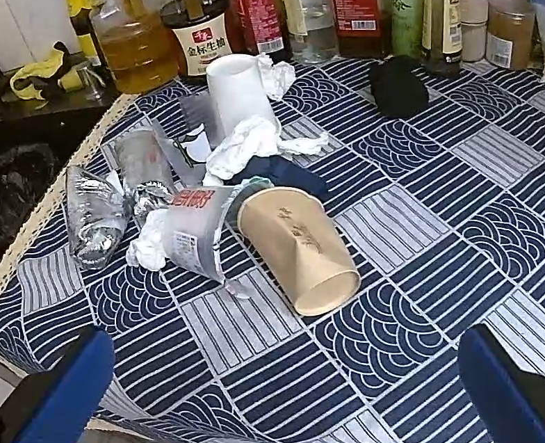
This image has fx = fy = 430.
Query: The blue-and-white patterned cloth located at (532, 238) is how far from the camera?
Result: It's about 31.4 centimetres away.
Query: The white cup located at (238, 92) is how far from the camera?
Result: It's about 41.0 centimetres away.
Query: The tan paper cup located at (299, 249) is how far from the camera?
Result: It's about 28.6 centimetres away.
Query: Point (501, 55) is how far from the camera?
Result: It's about 46.7 centimetres away.
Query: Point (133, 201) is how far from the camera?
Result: It's about 40.0 centimetres away.
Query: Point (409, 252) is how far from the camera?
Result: It's about 33.4 centimetres away.
